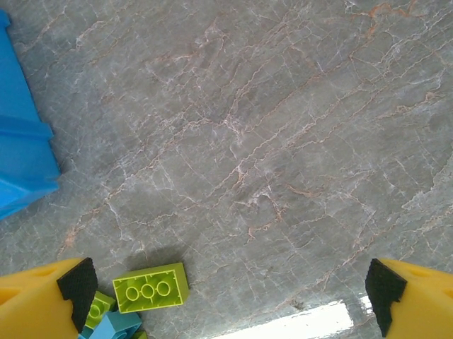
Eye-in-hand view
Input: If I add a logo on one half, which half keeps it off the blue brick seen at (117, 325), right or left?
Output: Right
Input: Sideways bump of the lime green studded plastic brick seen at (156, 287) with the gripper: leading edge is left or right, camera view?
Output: Left
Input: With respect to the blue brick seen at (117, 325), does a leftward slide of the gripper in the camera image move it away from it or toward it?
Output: Toward it
